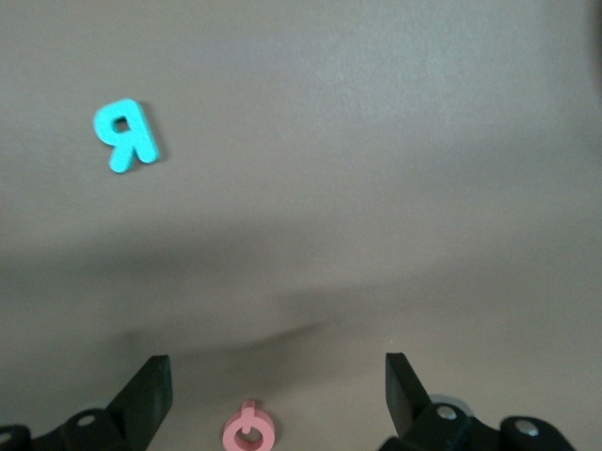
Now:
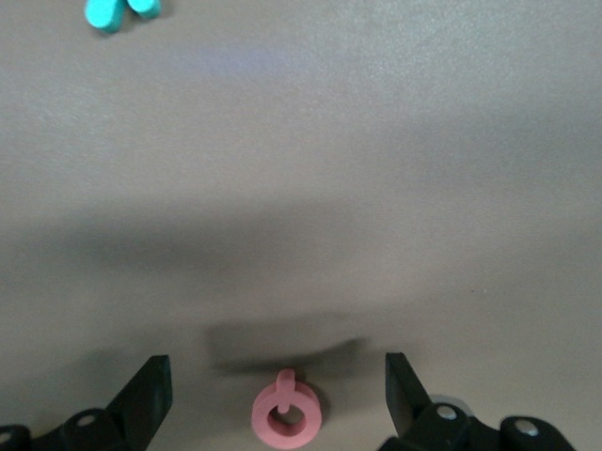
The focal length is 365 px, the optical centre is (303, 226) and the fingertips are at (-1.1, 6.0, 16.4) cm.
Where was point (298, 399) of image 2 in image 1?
[257, 423]
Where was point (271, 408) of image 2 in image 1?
[237, 429]
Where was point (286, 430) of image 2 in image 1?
[248, 446]
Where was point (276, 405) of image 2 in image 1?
[241, 427]
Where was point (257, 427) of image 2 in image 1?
[226, 445]
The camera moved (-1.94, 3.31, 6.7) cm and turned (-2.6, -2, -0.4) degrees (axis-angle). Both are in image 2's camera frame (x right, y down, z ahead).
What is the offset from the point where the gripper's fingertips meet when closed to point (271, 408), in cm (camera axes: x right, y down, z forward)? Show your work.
Match in image 1: (237, 429)
Lens distortion: small
Corrected for the turn = (237, 429) rotated by (2.6, 2, 0.4) degrees = (250, 406)
Shift in x = 250 - 271 = -21 px
Pixels from centre = 250 - 303 = -53 px
Depth = (focal length * move right - pixels from centre * move ahead) / shift = (365 * (-1.94) - (-53) * 6.7) / (-21) = (-708.1 - (-355.1)) / (-21) = -353 / (-21) = 16.8 cm
Right of the camera = (x - centre x) * depth / focal length = (271 - 303) * 16.8 / 365 = -1.5 cm
Down from the camera = (y - centre y) * depth / focal length = (408 - 226) * 16.8 / 365 = 8.4 cm
Offset = (right, down, depth) - fingertips = (-1.5, 8.4, 16.8) - (-1.1, 6.0, 16.4) = (-0.4, 2.4, 0.4) cm
If I closed now, would that point be between the fingertips? no
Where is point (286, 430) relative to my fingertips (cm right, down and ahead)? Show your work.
Match in image 1: (248, 446)
Lens distortion: small
Corrected for the turn = (248, 446) rotated by (2.6, 2, 0.4) degrees = (261, 423)
Shift in x = 261 - 286 = -25 px
Pixels from centre = 261 - 303 = -42 px
Depth = (focal length * move right - pixels from centre * move ahead) / shift = (365 * (-1.94) - (-42) * 6.7) / (-25) = (-708.1 - (-281.4)) / (-25) = -426.7 / (-25) = 17.1 cm
Right of the camera = (x - centre x) * depth / focal length = (286 - 303) * 17.1 / 365 = -0.8 cm
Down from the camera = (y - centre y) * depth / focal length = (430 - 226) * 17.1 / 365 = 9.6 cm
Offset = (right, down, depth) - fingertips = (-0.8, 9.6, 17.1) - (-1.1, 6.0, 16.4) = (0.3, 3.6, 0.7) cm
If I closed now, would that point be between the fingertips? no
